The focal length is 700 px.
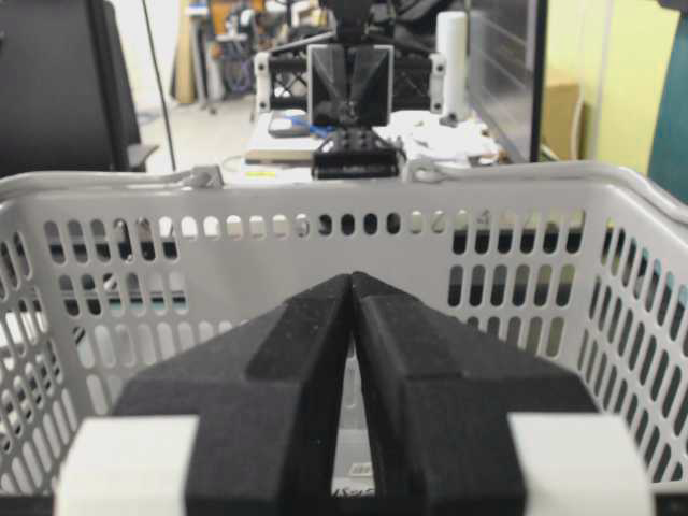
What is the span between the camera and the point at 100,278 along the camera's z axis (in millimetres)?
392

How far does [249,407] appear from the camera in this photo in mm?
81

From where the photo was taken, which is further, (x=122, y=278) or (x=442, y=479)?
(x=122, y=278)

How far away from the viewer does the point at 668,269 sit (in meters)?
0.307

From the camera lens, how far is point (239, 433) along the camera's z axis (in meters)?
0.079

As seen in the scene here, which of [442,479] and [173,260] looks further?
[173,260]

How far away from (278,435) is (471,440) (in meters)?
0.022

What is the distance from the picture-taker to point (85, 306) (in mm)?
401

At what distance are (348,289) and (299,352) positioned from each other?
0.045 metres

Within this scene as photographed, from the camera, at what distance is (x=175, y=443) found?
7.7cm

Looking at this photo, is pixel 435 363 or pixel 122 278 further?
pixel 122 278

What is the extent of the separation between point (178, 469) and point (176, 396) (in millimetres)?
12

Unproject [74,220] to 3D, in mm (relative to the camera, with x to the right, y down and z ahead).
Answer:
(-149, -27, 394)

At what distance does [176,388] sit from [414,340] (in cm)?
3.6

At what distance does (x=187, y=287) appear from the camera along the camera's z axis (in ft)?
1.281

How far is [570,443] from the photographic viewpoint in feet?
0.249

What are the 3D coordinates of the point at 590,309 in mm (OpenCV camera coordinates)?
(147, 24, 409)

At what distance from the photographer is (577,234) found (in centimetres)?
39.5

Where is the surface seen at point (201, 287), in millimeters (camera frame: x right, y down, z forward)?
(-77, 11, 390)

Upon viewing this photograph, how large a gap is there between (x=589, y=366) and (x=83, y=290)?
0.295 meters

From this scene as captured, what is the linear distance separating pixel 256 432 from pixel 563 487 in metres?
0.033
